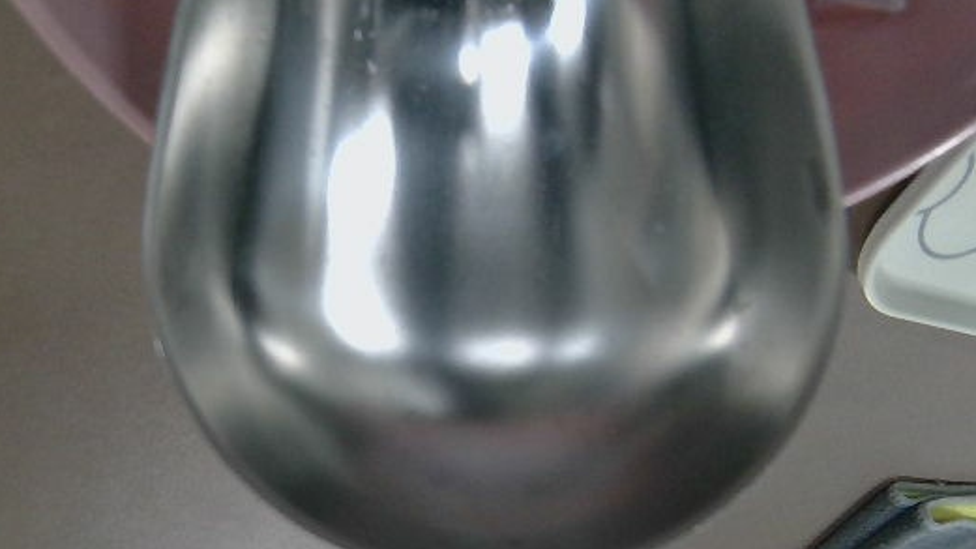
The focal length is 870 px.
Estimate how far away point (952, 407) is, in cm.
40.2
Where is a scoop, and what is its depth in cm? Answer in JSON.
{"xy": [495, 222], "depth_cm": 8.0}
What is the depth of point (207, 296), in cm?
9.6
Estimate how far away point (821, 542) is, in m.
0.484
